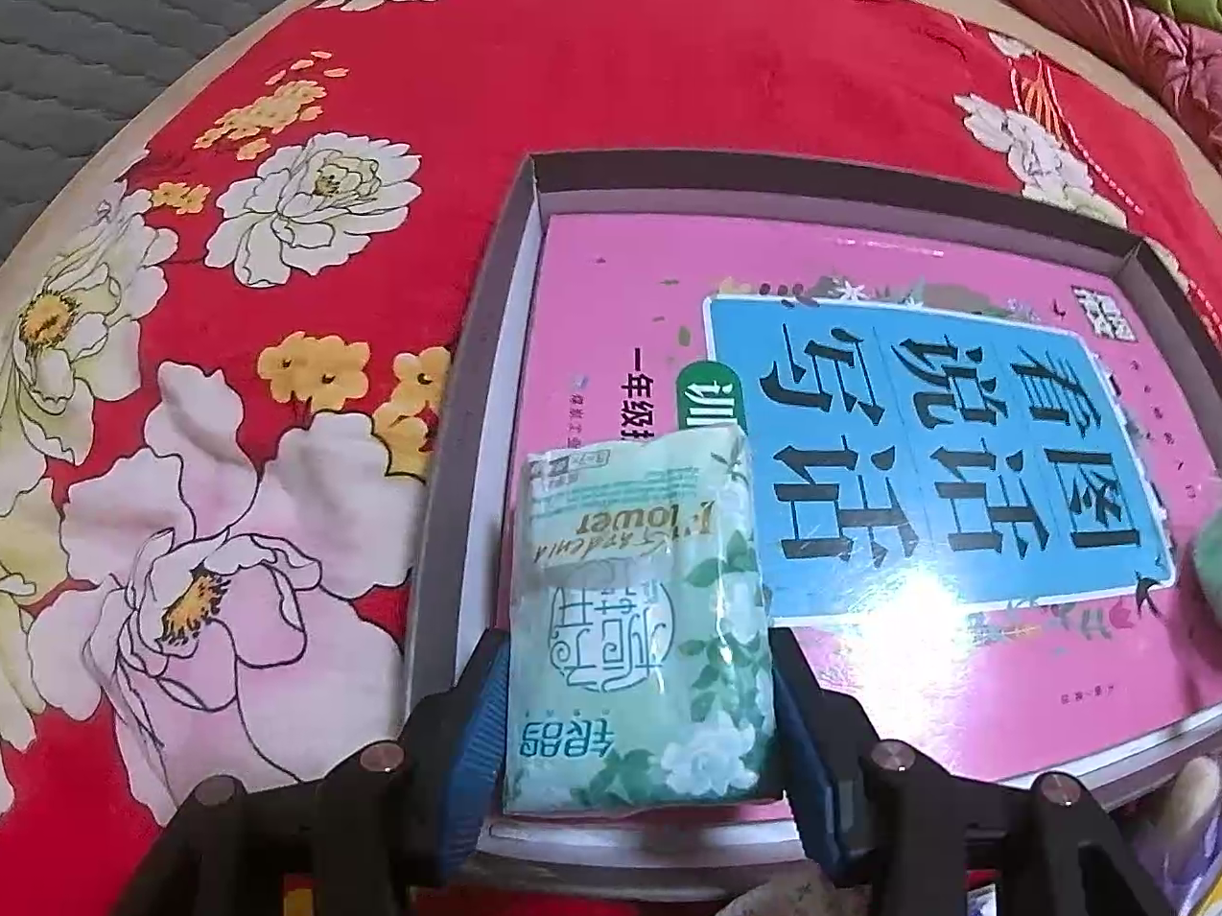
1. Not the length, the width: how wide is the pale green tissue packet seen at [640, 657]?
~1.9 inches.
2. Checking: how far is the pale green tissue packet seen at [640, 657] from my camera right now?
~4.1 inches.
